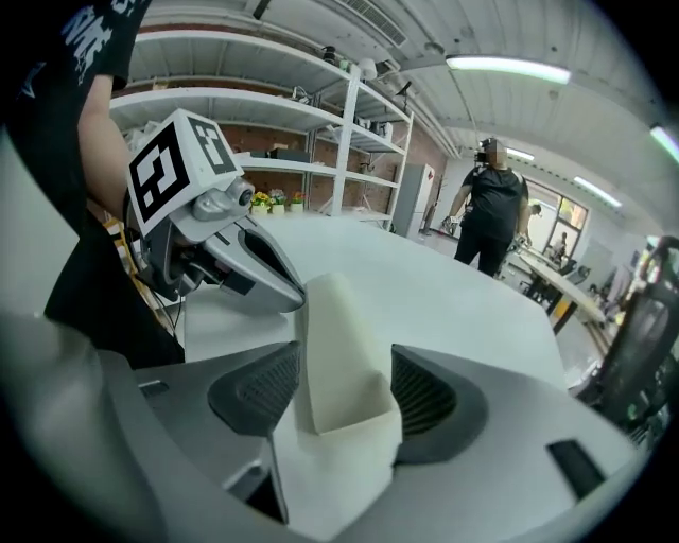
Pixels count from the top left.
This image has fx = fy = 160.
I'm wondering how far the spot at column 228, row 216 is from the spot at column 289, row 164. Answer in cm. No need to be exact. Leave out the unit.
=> 111
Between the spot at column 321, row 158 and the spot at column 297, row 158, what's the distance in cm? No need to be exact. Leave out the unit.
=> 93
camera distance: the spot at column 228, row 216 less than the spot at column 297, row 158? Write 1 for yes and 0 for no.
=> 1
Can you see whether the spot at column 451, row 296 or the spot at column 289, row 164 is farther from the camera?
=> spot at column 289, row 164
